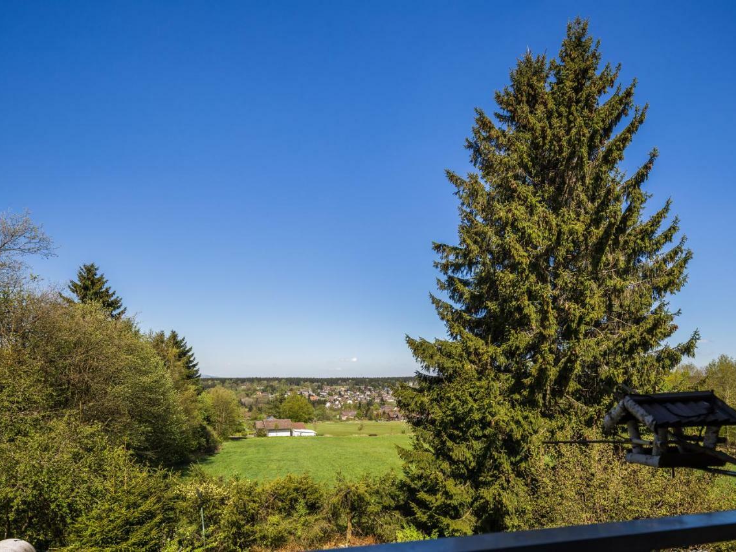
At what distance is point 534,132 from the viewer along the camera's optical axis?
10210 millimetres

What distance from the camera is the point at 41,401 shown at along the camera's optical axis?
467 inches

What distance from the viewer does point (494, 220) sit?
10.8 m

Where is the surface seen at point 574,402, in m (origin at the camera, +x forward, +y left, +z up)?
(9.07, -4.93, -3.02)

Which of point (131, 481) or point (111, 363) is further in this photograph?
point (111, 363)

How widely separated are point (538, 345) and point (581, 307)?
138 centimetres

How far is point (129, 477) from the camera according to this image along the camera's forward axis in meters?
10.9

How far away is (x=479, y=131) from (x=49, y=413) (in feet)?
51.9

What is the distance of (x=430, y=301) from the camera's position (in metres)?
11.1

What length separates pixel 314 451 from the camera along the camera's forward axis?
124ft

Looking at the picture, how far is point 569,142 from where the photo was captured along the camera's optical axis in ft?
31.1

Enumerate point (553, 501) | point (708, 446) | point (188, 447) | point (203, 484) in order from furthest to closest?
point (188, 447), point (203, 484), point (553, 501), point (708, 446)

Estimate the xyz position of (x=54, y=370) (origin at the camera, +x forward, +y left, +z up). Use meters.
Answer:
(13.90, 11.30, -3.41)

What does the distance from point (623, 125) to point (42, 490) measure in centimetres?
1780

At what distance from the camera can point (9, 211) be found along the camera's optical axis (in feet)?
43.2

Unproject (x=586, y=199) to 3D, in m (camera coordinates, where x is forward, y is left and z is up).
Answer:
(9.44, -5.43, 1.89)

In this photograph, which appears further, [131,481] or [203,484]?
[203,484]

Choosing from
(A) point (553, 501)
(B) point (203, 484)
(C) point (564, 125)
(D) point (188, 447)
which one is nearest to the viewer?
(A) point (553, 501)

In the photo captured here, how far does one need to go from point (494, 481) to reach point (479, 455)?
24.4 inches

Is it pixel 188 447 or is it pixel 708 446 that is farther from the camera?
pixel 188 447

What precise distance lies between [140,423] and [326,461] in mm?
18490

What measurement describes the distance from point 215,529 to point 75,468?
4.89m

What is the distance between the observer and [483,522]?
366 inches
